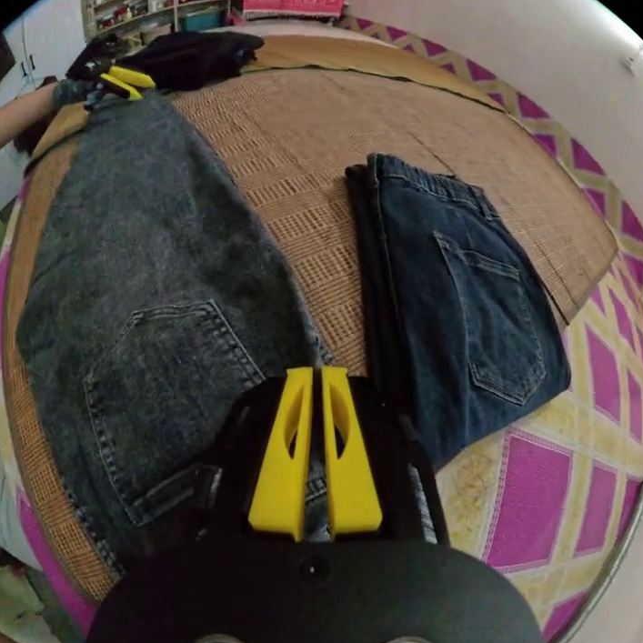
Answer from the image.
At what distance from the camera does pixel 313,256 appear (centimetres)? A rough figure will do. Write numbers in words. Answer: Twenty-seven centimetres.
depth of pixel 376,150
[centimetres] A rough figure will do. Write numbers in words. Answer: Thirty-nine centimetres.
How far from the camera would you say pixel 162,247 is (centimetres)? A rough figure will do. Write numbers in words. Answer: Twenty-four centimetres.
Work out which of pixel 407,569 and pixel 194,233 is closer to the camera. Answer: Pixel 407,569.
